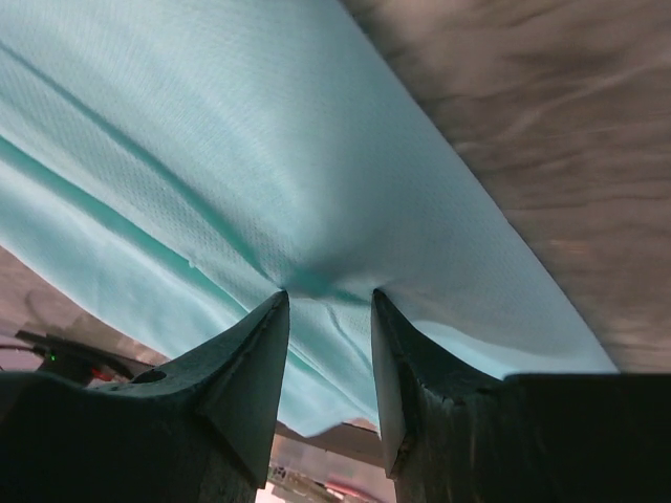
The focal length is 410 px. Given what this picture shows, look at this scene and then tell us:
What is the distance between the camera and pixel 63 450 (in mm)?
37

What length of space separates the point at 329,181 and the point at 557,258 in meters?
0.06

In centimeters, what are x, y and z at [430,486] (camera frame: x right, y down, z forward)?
(1.3, 3.6, 6.3)

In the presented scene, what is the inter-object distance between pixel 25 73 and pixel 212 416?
11.1 cm

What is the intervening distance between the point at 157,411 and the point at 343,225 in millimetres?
77

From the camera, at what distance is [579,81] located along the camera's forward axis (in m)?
0.07

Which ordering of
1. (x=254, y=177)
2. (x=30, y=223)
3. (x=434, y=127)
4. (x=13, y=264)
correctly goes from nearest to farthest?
(x=434, y=127) → (x=254, y=177) → (x=30, y=223) → (x=13, y=264)

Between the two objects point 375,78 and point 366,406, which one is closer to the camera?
point 375,78

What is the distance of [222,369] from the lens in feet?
0.26

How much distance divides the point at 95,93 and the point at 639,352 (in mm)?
174

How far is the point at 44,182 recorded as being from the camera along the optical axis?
0.495 ft

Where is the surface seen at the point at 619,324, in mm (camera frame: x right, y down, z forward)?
(78, 21, 116)

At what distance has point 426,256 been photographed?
11.8cm

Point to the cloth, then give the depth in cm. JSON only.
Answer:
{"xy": [210, 157], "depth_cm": 11.5}

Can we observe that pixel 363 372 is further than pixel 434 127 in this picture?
Yes

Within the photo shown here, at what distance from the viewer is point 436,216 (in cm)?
10.6

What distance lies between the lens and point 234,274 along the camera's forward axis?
0.506 feet

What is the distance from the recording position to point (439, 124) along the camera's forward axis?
0.09 m
